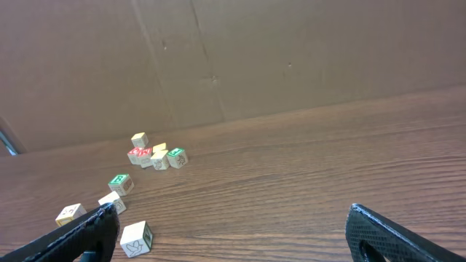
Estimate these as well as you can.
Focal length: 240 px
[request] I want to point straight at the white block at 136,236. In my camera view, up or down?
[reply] down
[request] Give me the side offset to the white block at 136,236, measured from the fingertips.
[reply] left by 12.5 centimeters
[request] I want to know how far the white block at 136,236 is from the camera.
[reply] 30.8 centimeters
